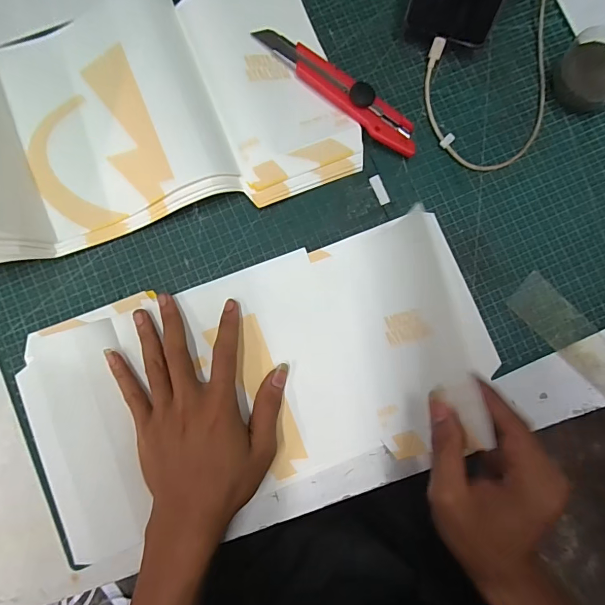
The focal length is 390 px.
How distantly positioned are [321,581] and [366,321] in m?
0.282

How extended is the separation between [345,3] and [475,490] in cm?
43.2

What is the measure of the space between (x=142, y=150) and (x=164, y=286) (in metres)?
0.114

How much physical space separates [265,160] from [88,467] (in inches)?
11.12

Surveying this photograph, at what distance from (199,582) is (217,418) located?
0.109 m

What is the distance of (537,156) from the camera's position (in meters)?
0.366

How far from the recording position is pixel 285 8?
362 millimetres

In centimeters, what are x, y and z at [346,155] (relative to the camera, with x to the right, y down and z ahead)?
(3.9, -13.1, 35.1)

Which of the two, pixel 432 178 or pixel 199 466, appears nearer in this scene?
pixel 199 466

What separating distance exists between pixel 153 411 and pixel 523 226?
35.5 cm

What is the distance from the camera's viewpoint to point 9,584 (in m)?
0.312

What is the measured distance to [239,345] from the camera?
331 mm

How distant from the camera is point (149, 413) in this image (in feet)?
1.016

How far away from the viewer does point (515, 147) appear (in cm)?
36.6

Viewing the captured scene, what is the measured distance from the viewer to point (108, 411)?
309 millimetres

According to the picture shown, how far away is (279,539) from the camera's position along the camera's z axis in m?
0.426

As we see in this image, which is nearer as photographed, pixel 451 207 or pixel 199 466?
pixel 199 466

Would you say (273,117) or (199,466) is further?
(273,117)

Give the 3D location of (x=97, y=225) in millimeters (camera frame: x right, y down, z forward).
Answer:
(-174, -66, 335)

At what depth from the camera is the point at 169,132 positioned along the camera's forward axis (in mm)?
328

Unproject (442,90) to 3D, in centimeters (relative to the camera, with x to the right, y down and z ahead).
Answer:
(13.2, -20.0, 37.2)
